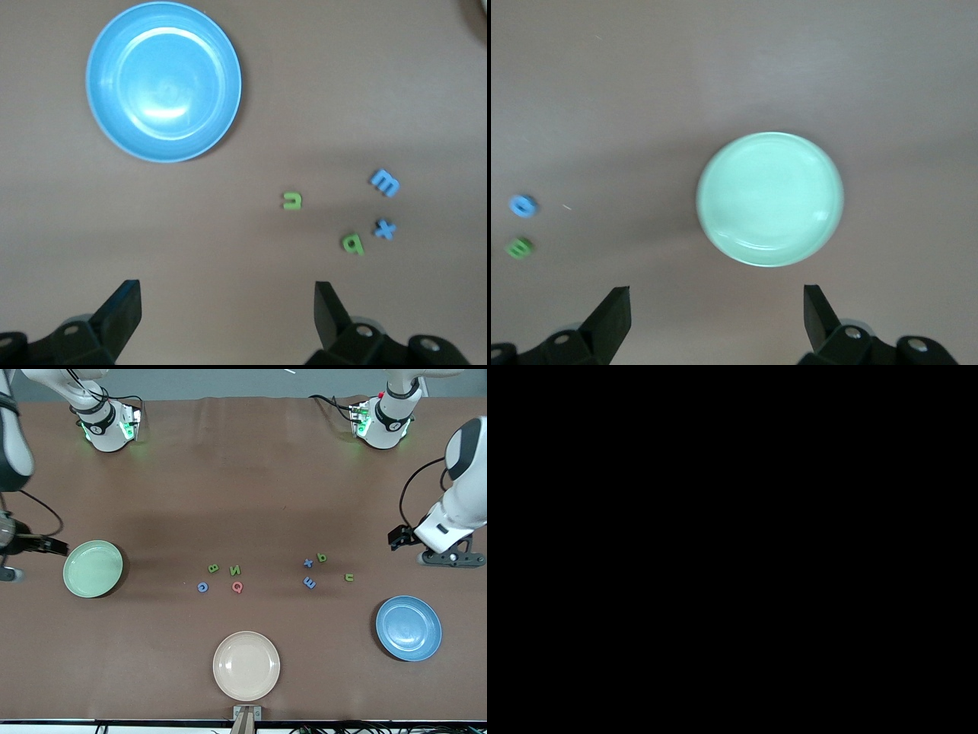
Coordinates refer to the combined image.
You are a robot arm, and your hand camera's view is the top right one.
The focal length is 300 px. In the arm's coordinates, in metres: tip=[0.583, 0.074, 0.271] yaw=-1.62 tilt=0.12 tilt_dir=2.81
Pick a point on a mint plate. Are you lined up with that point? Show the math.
Mint plate: pixel (770, 199)
Spot straight below the gripper: (733, 181)
Gap right in the image ≈ 0.054 m
Gap up in the image ≈ -0.027 m
Image right, in the arm's axes = (cos(yaw), sin(yaw)) = (cos(-1.62), sin(-1.62)) = (-0.049, -0.999)
Image up, in the arm's axes = (-sin(yaw), cos(yaw)) = (0.999, -0.049)
Move = gap right × image right + gap up × image up = 0.054 × (-0.049, -0.999) + (-0.027) × (0.999, -0.049) = (-0.030, -0.053) m
Goal = tip + move = (0.583, 0.074) + (-0.030, -0.053) = (0.553, 0.021) m
Length of the move = √((-0.030)² + (-0.053)²) = 0.061 m
Lined up (within 0.02 m)? 0.061 ≥ 0.02, so no
